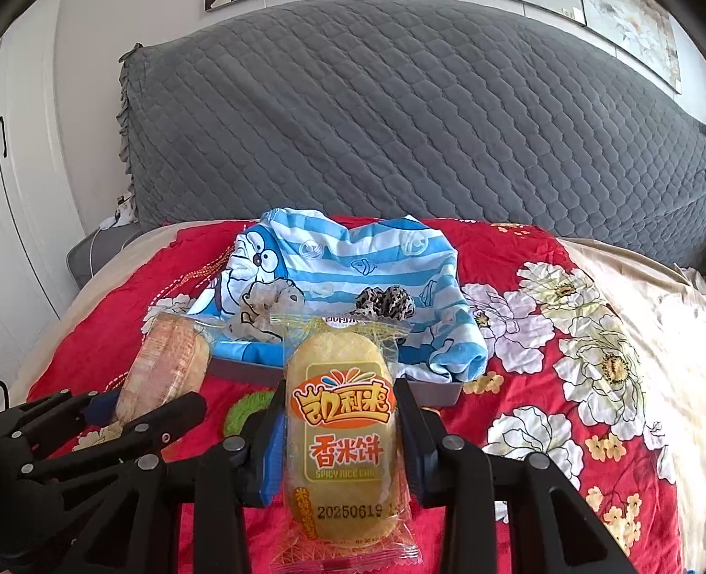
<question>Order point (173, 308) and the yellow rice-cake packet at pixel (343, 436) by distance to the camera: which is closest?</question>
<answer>the yellow rice-cake packet at pixel (343, 436)</answer>
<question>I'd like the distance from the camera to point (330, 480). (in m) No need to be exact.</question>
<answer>0.08 meters</answer>
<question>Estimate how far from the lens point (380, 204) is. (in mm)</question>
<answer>644 millimeters</answer>
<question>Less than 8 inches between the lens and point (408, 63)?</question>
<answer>nope</answer>
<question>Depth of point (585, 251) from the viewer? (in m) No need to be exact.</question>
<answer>0.49 meters</answer>
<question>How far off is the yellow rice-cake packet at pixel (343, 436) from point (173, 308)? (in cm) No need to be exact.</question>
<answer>39 centimeters</answer>
